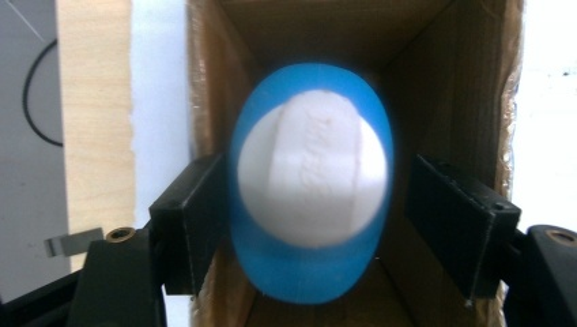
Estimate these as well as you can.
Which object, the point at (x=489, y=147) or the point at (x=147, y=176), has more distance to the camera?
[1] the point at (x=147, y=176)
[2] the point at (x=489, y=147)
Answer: [1]
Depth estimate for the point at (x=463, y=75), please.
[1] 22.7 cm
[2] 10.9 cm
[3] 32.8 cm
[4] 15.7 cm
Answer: [2]
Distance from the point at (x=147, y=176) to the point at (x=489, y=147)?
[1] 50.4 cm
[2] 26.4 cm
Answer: [2]
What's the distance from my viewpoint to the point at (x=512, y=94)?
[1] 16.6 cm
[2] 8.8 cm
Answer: [2]
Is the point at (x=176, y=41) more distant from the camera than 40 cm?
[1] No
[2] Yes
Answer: [1]
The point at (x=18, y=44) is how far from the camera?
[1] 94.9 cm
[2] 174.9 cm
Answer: [1]
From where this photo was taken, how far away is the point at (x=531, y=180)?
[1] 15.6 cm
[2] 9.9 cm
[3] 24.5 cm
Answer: [3]
